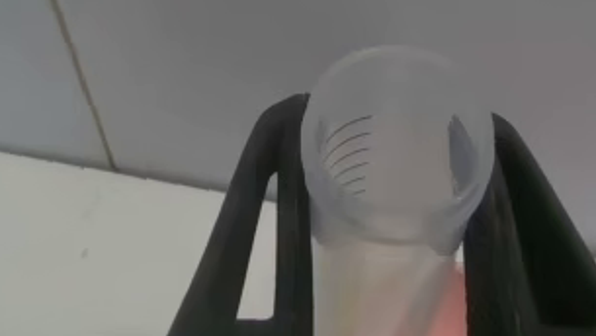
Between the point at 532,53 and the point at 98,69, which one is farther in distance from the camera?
the point at 98,69

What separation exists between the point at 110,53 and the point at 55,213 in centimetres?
12.6

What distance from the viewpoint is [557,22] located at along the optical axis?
25.2 centimetres

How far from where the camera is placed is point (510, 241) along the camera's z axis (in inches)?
3.61

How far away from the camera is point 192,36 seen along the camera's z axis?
302 millimetres

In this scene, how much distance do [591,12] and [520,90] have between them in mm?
53

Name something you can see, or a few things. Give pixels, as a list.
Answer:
- emptied test tube [383,243]

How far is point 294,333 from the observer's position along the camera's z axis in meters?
0.08

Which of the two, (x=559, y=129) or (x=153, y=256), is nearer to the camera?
(x=559, y=129)

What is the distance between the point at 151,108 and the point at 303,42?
0.11m

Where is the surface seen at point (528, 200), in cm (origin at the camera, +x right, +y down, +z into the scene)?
(3.6, 0.5, 9.8)

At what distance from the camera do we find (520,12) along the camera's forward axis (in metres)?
0.25

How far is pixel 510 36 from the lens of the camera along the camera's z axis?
264 millimetres

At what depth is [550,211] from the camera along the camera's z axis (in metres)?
0.10

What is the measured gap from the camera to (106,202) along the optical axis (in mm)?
403

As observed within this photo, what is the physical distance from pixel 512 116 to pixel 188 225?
8.00 inches

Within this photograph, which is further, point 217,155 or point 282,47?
point 217,155

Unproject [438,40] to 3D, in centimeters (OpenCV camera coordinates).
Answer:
(6.2, -5.6, 27.2)
